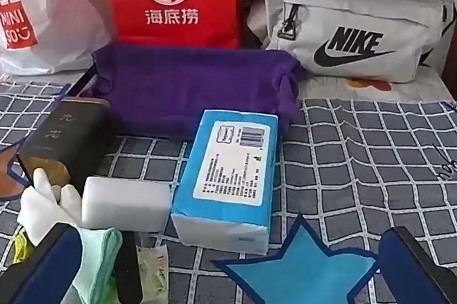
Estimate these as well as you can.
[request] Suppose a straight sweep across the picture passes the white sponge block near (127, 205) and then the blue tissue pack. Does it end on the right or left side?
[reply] right
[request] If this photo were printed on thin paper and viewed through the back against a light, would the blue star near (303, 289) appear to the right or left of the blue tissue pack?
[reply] left
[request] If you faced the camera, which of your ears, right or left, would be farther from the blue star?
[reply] right
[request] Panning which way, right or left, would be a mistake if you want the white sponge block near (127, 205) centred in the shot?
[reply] right
